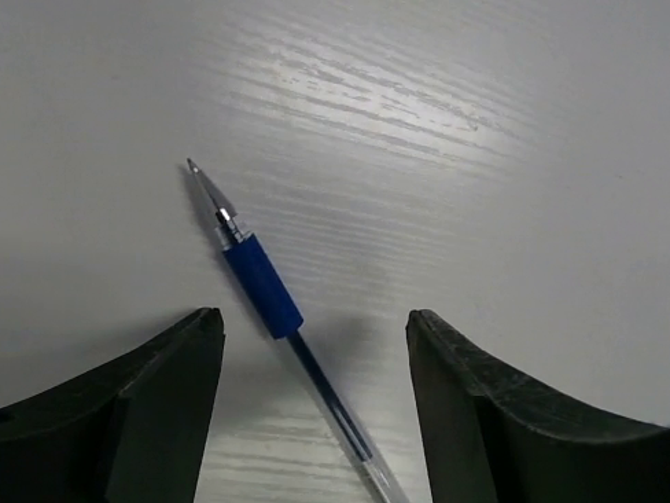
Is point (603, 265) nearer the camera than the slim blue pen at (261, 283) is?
no

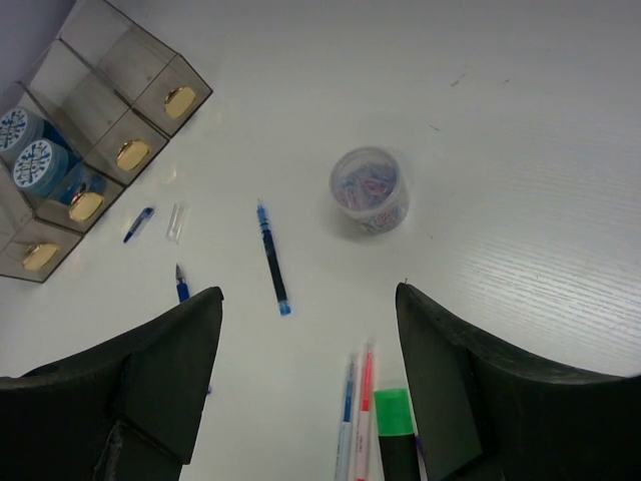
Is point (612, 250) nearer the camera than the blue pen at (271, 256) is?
yes

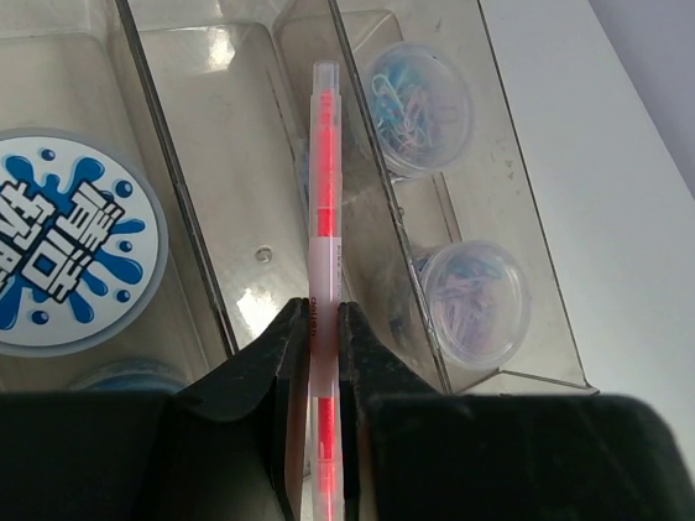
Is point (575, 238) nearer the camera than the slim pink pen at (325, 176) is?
no

